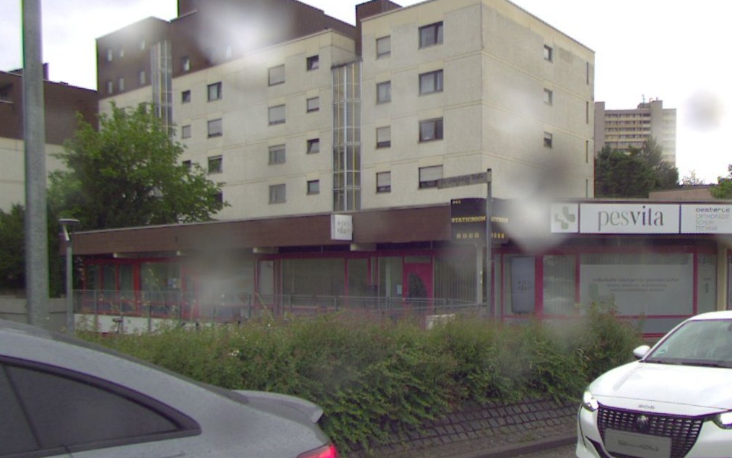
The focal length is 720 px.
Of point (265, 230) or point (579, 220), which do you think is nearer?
point (579, 220)

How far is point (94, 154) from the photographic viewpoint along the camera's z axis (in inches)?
1547

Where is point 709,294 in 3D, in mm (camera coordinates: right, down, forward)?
(10986, 2004, 22370)

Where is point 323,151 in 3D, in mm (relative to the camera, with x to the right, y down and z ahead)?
(-2779, -4964, 48943)

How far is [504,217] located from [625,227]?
17.2ft

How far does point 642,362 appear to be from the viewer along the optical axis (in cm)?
616

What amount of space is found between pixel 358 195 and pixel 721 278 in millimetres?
29932

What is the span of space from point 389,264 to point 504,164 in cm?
1857

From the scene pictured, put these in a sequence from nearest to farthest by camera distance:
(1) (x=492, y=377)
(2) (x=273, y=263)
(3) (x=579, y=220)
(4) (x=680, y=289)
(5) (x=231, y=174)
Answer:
(1) (x=492, y=377), (3) (x=579, y=220), (4) (x=680, y=289), (2) (x=273, y=263), (5) (x=231, y=174)

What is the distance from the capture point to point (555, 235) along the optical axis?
21337 mm

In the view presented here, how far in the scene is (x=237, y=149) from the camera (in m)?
55.0

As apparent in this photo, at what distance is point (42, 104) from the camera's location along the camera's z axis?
6.09m

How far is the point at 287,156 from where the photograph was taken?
5123 centimetres

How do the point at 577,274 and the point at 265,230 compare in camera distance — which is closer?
the point at 577,274

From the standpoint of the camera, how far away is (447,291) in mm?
23669

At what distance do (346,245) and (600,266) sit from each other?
942 centimetres

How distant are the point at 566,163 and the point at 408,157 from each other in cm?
1195

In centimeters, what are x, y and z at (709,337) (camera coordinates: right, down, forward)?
(354, 107, 715)

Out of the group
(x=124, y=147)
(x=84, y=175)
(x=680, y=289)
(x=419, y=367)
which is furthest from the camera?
(x=124, y=147)

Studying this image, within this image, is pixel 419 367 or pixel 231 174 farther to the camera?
pixel 231 174

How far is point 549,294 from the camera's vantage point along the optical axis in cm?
2145

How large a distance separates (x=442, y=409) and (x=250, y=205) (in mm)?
47660

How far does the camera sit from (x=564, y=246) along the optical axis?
70.0 feet
